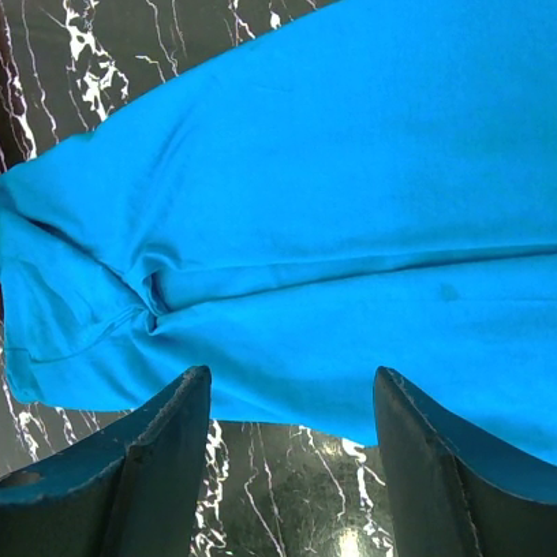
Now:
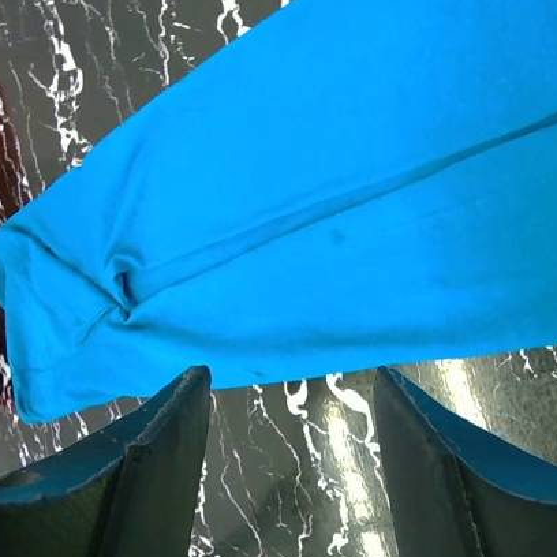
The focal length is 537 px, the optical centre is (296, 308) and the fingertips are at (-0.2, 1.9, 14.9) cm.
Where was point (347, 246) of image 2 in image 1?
[458, 307]
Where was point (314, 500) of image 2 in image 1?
[355, 540]
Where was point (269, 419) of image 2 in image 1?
[315, 449]
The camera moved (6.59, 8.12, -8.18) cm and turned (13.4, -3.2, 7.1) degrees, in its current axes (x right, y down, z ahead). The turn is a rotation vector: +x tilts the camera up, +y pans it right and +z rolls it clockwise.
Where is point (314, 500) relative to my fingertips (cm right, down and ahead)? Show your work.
Match in image 1: (355, 540)
Lens distortion: small
Corrected for the turn = (355, 540) rotated by (-13.4, 3.2, -7.1) degrees = (438, 699)
Shift in y = 699 - 500 = 199 px
Pixels from centre = 699 - 308 = 391 px
Depth = (focal length * move down - pixels from centre * move ahead) / shift = (537 * 8.12 - 391 * (-8.18)) / 199 = (4360.44 - (-3198.38)) / 199 = 7558.82 / 199 = 38.0 cm
Right of the camera = (x - centre x) * depth / focal length = (314 - 296) * 38.0 / 537 = 1.3 cm
Down from the camera = (y - centre y) * depth / focal length = (500 - 308) * 38.0 / 537 = 13.6 cm
From the fingertips = (right, down, depth) - fingertips = (1.3, 13.6, 38.0) - (-0.2, 1.9, 14.9) = (1.5, 11.7, 23.1) cm
Would closing now pinch that exact spot? no
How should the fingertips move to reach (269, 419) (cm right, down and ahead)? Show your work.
Match in image 1: (315, 449)
Lens distortion: small
Corrected for the turn = (315, 449) rotated by (-13.4, 3.2, -7.1) degrees = (376, 590)
Shift in y = 590 - 419 = 171 px
Pixels from centre = 590 - 308 = 282 px
Depth = (focal length * move down - pixels from centre * move ahead) / shift = (537 * 8.12 - 282 * (-8.18)) / 171 = (4360.44 - (-2306.76)) / 171 = 6667.2 / 171 = 39.0 cm
Right of the camera = (x - centre x) * depth / focal length = (269 - 296) * 39.0 / 537 = -2.0 cm
Down from the camera = (y - centre y) * depth / focal length = (419 - 308) * 39.0 / 537 = 8.1 cm
From the fingertips = (right, down, depth) - fingertips = (-2.0, 8.1, 39.0) - (-0.2, 1.9, 14.9) = (-1.8, 6.2, 24.1) cm
Would closing now pinch that exact spot? no
